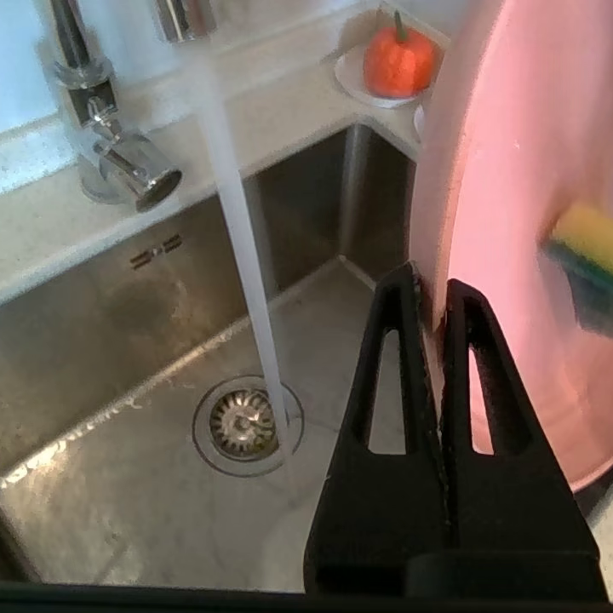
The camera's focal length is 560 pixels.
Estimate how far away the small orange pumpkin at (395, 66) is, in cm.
56.7
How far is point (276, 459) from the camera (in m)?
0.614
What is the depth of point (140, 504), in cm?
56.9
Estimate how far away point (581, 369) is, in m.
0.202
